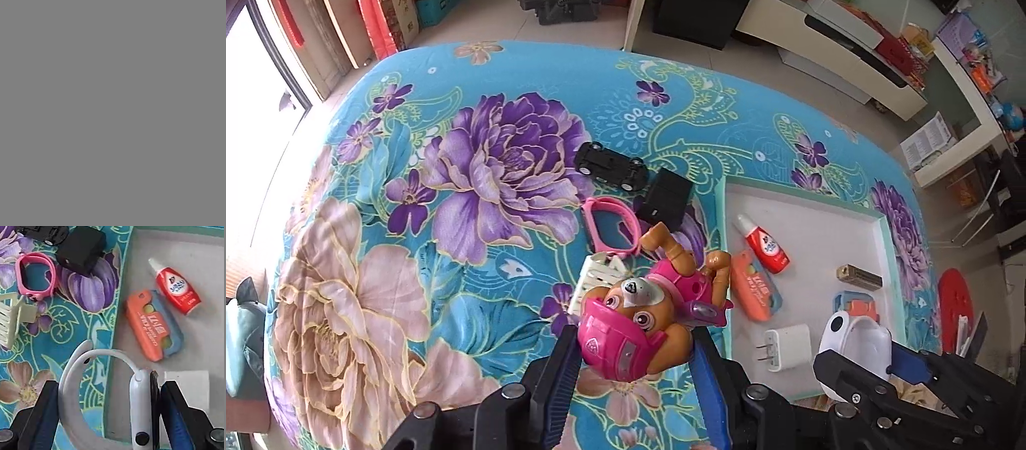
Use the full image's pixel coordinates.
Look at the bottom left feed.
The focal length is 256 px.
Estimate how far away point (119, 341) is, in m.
0.26
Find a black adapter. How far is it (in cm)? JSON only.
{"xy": [83, 248], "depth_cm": 27.6}
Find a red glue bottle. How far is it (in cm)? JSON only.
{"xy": [178, 288], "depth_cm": 25.0}
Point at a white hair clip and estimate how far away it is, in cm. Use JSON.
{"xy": [7, 319], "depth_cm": 24.3}
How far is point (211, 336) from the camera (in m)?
0.25
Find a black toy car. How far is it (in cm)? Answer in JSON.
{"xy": [43, 227], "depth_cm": 29.6}
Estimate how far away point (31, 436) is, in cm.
7.4
